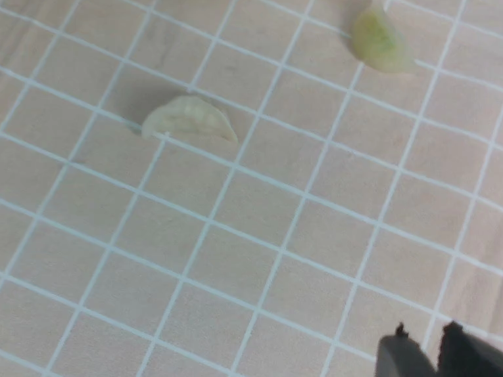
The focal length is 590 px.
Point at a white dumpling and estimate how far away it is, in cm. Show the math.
Position in the image: (188, 115)
Endpoints: (148, 115), (228, 119)
Apparent span = sqrt((228 - 148)**2 + (119 - 115)**2) = 80 px
Physical span ~ 5.0 cm
Distance = focal length * physical span / apparent span = 590 * 5.0 / 80 = 36.9 cm
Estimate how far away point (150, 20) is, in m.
0.414
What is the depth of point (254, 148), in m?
0.389
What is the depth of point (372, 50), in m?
0.398
